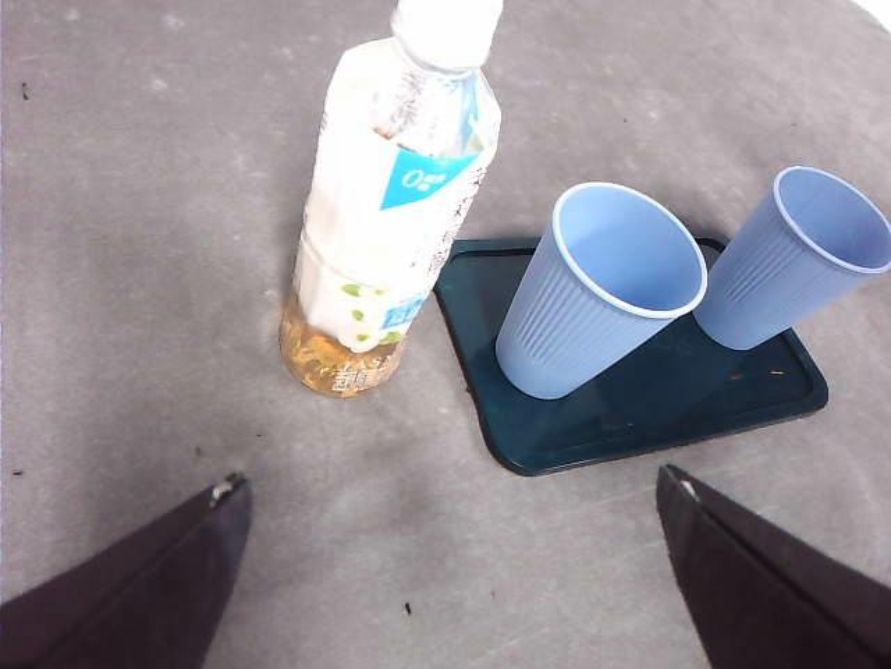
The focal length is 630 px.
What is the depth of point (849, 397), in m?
0.459
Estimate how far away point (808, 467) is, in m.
0.412
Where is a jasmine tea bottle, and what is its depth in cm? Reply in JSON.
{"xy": [391, 209], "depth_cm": 22.2}
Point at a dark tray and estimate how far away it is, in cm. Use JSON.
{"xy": [627, 420], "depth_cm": 38.1}
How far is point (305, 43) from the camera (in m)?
0.485
